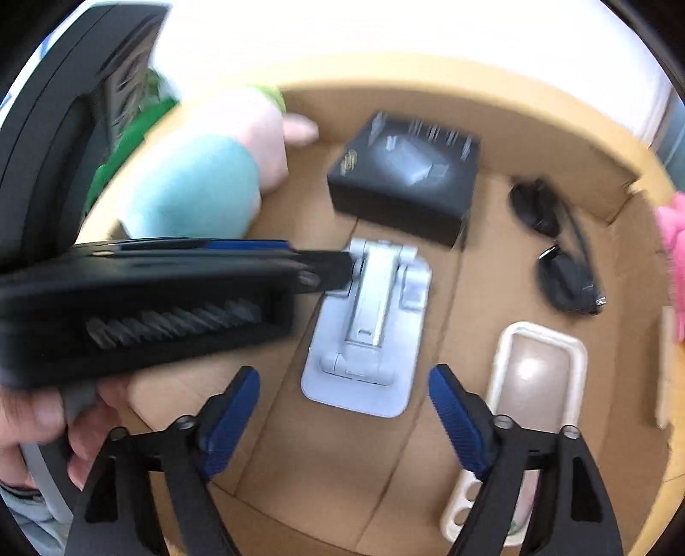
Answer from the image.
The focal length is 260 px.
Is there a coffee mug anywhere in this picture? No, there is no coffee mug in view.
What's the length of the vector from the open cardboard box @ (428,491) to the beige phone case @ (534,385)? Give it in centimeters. 10.0cm.
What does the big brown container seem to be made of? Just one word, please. Cardboard
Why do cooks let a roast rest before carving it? Resting helps the meat hold on to its juices, so less runs out when it is sliced.
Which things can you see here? I can see a folding phone stand, a black box, a pale-edged phone case, a black item with a thin cord or arm, a plush-looking toy, a cardboard box, part of a hand and the gripper.
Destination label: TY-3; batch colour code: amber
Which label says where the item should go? It should go to TY-3.
